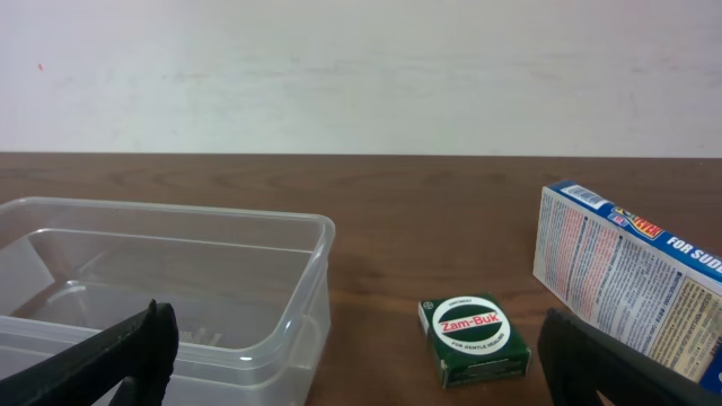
A grasp on the green Zam-Buk box requires a jaw opening of about six centimetres.
The camera sees the blue-and-white carton at a depth of twenty-five centimetres.
